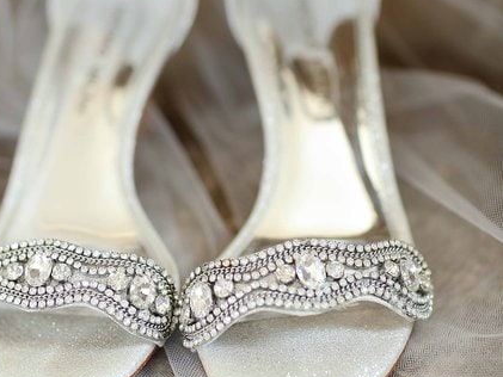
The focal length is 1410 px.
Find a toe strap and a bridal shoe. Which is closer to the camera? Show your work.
Toe strap: at (304, 283), depth ~ 46.8 cm
Bridal shoe: at (313, 109), depth ~ 56.1 cm
Compare the depths: 46.8 < 56.1
Closer: toe strap
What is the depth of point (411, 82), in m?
0.620
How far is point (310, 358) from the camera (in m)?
0.467
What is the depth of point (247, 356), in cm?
47.0
